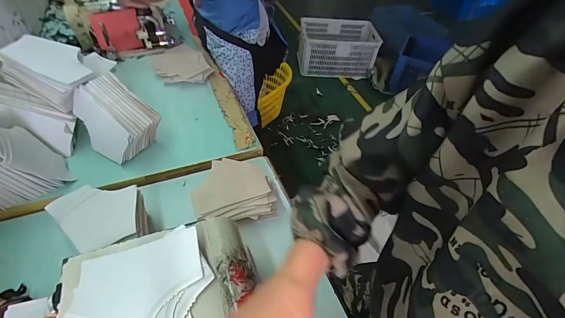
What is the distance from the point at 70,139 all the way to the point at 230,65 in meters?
0.465

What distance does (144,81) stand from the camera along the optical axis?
32.73 inches

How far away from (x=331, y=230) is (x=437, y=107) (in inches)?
5.67

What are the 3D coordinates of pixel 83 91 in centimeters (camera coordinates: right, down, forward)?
(-40.6, -13.7, 61.5)

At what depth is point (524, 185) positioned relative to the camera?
0.196 meters

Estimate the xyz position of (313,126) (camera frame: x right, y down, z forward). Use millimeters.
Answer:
(215, -226, 2091)

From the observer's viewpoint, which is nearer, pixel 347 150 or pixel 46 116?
pixel 347 150

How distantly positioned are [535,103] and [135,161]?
2.254ft

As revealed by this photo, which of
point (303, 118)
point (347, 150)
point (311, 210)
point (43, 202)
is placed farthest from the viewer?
point (303, 118)

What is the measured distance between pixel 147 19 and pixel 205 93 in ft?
1.126

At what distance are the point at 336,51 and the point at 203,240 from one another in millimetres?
2507

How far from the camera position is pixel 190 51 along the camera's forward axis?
93.6 centimetres

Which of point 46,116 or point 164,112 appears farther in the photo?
point 164,112

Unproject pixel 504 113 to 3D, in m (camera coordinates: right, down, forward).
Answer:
(0.165, -0.034, 0.224)

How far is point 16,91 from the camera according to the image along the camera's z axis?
63.3 centimetres

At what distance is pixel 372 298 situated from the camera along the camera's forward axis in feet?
1.255

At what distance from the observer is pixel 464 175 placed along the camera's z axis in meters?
0.263

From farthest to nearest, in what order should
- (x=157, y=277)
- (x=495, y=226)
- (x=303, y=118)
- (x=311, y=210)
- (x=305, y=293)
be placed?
(x=303, y=118)
(x=157, y=277)
(x=311, y=210)
(x=305, y=293)
(x=495, y=226)

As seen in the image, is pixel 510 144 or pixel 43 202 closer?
pixel 510 144

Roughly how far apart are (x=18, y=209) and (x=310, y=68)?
2.300 metres

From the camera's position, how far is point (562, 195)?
18.0 cm

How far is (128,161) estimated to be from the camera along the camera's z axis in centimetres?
66.4

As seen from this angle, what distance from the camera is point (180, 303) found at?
342 millimetres
